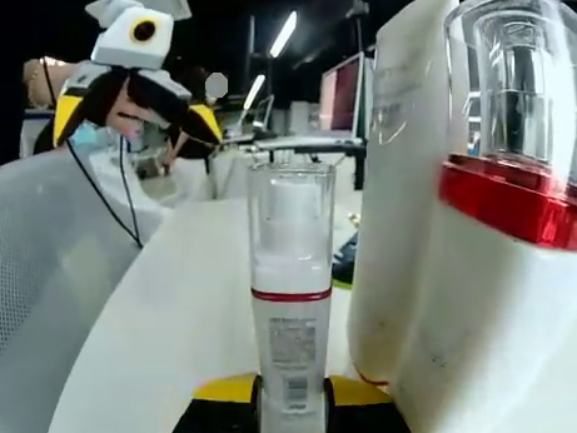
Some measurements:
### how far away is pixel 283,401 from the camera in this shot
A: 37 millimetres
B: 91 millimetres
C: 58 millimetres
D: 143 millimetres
B: 91 millimetres

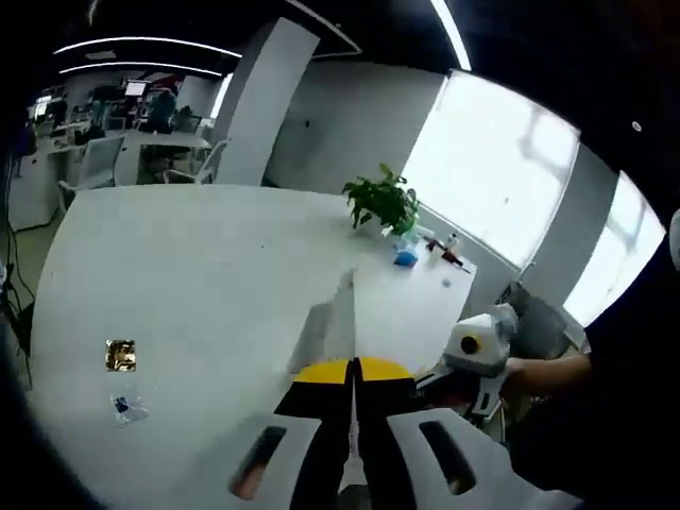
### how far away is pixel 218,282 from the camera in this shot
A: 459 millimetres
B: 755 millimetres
A: 459 millimetres

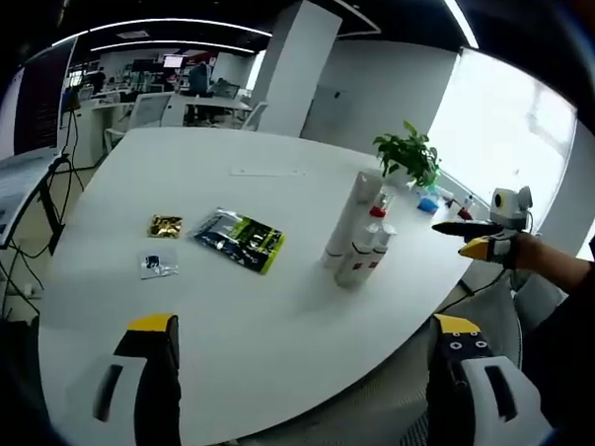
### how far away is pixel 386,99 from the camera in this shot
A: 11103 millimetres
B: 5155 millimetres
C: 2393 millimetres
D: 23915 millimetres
C: 2393 millimetres

